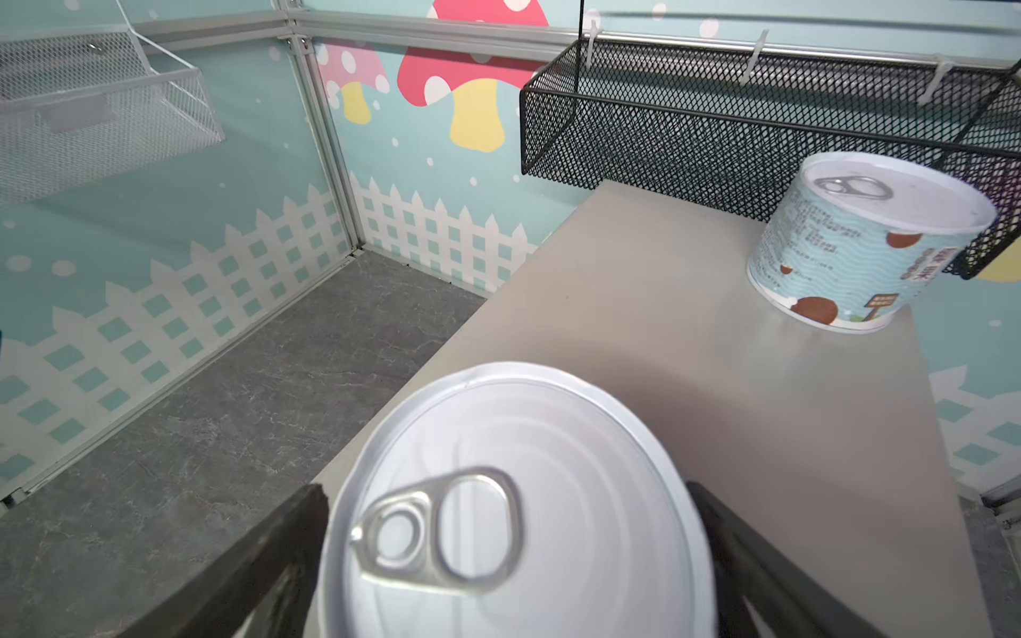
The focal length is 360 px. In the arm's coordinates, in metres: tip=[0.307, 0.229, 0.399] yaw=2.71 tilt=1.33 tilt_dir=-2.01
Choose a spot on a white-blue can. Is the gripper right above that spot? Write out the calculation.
White-blue can: at (862, 242)
Spot straight below the gripper: (498, 509)
Offset right in the image ≈ 0.170 m
Offset up in the image ≈ 0.102 m
Image right, in the arm's axes = (cos(yaw), sin(yaw)) = (cos(2.71), sin(2.71)) = (-0.908, 0.418)
Image up, in the arm's axes = (-sin(yaw), cos(yaw)) = (-0.418, -0.908)
Move = offset right · image right + offset up · image up = 0.170 · (-0.908, 0.418) + 0.102 · (-0.418, -0.908) = (-0.197, -0.022) m
Target = tip + move = (0.307, 0.229) + (-0.197, -0.022) = (0.110, 0.207) m
Length of the move = √((-0.197)² + (-0.022)²) = 0.198 m
Lined up (within 0.02 m)? 0.198 ≥ 0.02, so no
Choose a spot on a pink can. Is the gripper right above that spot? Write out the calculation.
Pink can: at (513, 497)
Spot straight below the gripper: (498, 509)
Offset right in the image ≈ 0.003 m
Offset up in the image ≈ -0.005 m (measured parallel to the ground, though from here the point appears above the landing spot)
Image right, in the arm's axes = (cos(yaw), sin(yaw)) = (cos(2.71), sin(2.71)) = (-0.908, 0.418)
Image up, in the arm's axes = (-sin(yaw), cos(yaw)) = (-0.418, -0.908)
Move = offset right · image right + offset up · image up = 0.003 · (-0.908, 0.418) + (-0.005) · (-0.418, -0.908) = (-0.001, 0.006) m
Target = tip + move = (0.307, 0.229) + (-0.001, 0.006) = (0.306, 0.235) m
Length of the move = √((-0.001)² + 0.006²) = 0.006 m
Lined up (within 0.02 m)? 0.006 < 0.02, so yes
